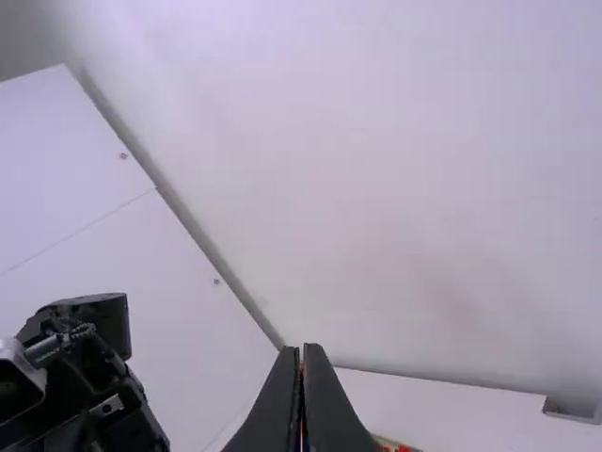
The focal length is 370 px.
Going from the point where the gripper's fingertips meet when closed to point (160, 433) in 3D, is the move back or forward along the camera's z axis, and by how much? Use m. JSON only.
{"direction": "forward", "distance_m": 0.167}

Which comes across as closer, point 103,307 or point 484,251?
point 103,307

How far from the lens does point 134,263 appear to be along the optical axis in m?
0.907

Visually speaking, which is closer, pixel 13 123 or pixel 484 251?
pixel 484 251

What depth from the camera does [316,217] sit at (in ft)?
2.129

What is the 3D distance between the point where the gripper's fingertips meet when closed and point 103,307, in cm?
28.0

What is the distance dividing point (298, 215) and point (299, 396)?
613 millimetres

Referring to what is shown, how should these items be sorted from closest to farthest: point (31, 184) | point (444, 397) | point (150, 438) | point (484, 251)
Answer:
point (150, 438) → point (484, 251) → point (444, 397) → point (31, 184)

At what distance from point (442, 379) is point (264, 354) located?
1.727ft

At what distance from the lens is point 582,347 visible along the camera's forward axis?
44.0cm

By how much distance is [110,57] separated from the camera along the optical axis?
2.766ft

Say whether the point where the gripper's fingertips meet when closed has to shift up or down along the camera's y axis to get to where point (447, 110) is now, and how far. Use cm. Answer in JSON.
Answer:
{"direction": "up", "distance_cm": 16.5}

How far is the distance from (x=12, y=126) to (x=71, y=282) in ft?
1.254

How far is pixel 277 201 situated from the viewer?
70.5 cm

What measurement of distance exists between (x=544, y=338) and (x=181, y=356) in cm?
77.8

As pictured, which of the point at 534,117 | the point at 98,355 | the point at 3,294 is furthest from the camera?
the point at 3,294

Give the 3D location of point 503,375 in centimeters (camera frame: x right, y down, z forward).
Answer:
(30.4, 21.8, 55.1)

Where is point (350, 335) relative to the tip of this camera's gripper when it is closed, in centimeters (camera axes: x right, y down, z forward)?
(10.2, 18.9, 69.0)

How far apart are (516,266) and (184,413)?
812mm

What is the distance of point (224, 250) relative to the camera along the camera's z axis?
978mm

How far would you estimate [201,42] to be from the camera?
605 mm

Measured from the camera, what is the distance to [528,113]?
34.7 centimetres

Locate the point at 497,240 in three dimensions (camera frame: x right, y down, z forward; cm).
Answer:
(23.6, 1.2, 44.3)

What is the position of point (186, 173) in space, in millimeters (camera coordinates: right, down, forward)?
(-281, -138, 898)

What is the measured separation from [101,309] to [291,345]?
0.767 metres

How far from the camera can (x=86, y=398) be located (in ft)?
0.827
